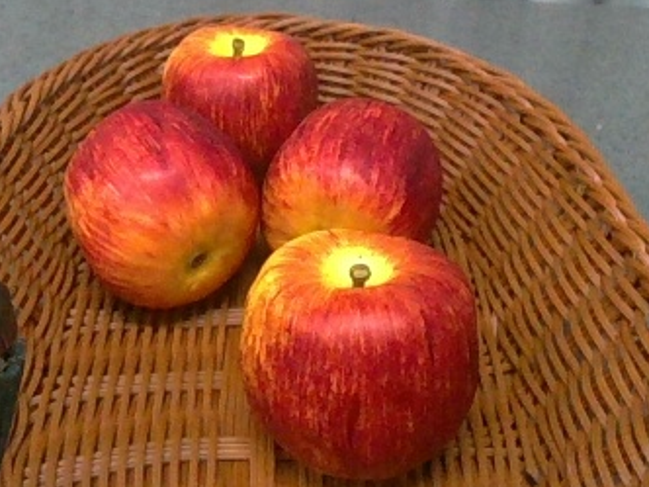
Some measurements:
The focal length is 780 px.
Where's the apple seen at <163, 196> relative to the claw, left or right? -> left
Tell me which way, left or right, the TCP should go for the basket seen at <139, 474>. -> left
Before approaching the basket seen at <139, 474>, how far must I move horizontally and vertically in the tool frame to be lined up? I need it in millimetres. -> 46mm left / 140mm down
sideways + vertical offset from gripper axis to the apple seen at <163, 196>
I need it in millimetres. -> 42mm left / 84mm down
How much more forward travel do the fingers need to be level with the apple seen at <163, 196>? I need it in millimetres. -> 137mm
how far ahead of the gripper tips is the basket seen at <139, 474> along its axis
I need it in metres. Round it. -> 0.07m
